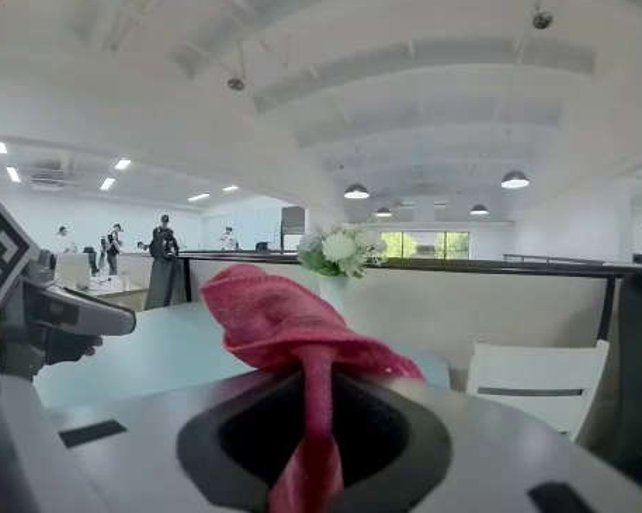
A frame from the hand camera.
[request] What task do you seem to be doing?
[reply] Picking up or handling a cloth
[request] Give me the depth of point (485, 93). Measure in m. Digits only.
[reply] 2.27
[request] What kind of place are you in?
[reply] You are in a large, bright indoor room with white walls and hanging lamps.
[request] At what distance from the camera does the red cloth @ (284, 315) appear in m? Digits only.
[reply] 0.11
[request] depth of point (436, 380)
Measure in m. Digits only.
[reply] 0.41
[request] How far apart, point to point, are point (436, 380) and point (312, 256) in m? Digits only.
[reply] 0.41
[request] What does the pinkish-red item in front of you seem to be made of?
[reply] It seems to be made of soft fabric, like a towel or cloth.
